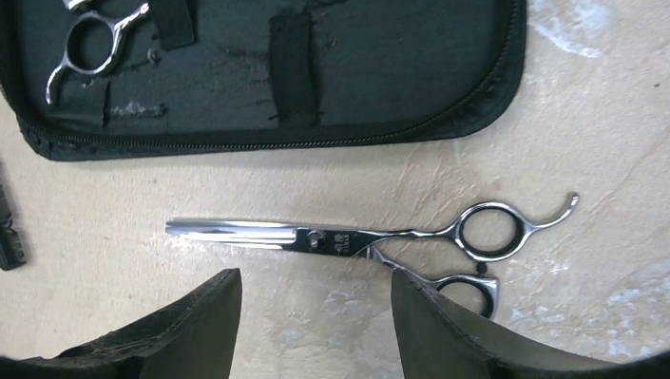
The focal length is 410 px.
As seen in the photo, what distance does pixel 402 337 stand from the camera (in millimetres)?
126

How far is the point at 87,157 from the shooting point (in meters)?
0.18

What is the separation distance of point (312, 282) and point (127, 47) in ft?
0.41

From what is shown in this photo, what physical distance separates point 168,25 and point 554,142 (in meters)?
0.15

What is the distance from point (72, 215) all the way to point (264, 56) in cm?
12.8

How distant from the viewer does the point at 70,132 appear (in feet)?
0.58

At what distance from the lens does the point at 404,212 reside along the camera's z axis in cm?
16.8

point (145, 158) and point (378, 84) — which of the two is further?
point (145, 158)

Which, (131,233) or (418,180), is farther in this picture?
(131,233)

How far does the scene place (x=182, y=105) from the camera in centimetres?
16.8

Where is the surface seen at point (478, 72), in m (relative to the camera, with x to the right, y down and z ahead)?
(0.048, -0.039, 0.142)

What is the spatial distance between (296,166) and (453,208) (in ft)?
0.21

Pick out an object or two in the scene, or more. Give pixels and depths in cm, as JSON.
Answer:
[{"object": "table", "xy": [622, 119], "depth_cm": 14.7}, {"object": "loose scissors", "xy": [328, 237], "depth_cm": 17.2}, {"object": "black case", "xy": [403, 61], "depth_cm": 14.8}]

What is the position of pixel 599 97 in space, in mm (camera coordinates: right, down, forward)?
(92, -32, 147)

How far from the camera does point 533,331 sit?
0.17 metres

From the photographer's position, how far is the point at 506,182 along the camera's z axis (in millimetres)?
158

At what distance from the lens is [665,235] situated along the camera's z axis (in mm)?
151

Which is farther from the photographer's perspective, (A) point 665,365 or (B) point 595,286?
(B) point 595,286
